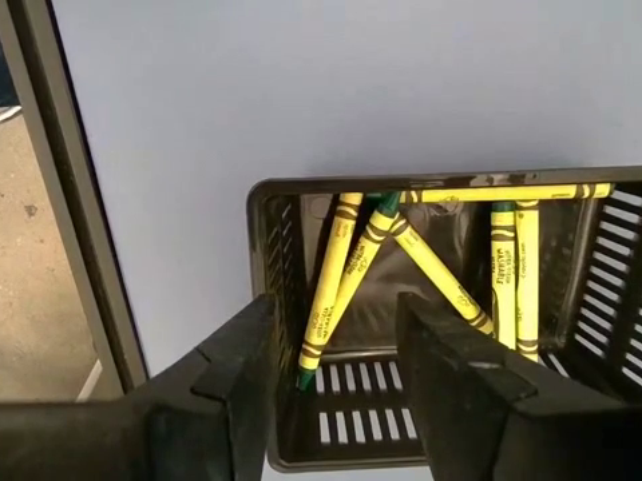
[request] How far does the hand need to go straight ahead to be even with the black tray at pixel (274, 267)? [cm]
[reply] 4 centimeters
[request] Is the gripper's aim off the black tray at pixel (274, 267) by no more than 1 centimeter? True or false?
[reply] False
